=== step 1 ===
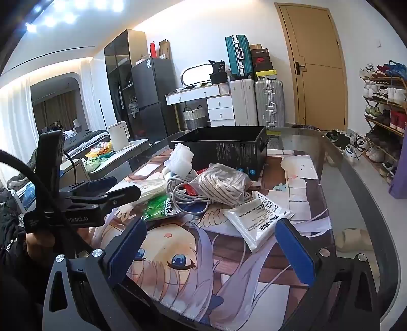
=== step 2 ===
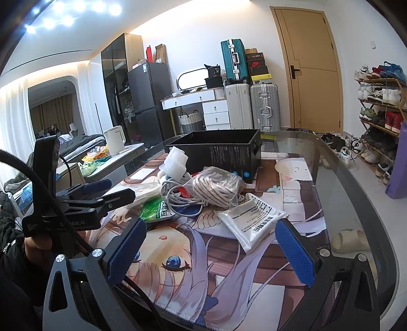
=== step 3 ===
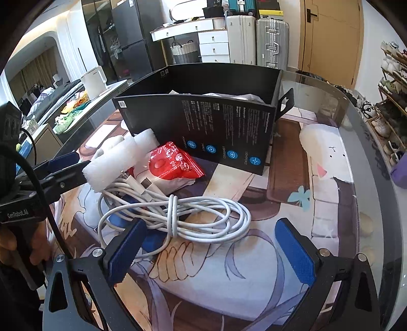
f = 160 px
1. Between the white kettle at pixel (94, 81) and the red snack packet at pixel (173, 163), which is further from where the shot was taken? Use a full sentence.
Checking the red snack packet at pixel (173, 163) against the white kettle at pixel (94, 81), the farther from the camera turns out to be the white kettle.
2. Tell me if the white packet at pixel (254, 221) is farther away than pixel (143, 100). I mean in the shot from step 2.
no
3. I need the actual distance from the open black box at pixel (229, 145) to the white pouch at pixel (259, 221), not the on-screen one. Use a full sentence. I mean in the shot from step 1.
The distance of the open black box at pixel (229, 145) from the white pouch at pixel (259, 221) is about 13 cm.
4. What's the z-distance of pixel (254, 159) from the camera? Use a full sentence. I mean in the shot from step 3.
The distance from the camera to pixel (254, 159) is 13 cm.
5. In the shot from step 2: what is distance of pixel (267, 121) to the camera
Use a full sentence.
In camera coordinates, pixel (267, 121) has a depth of 163 cm.
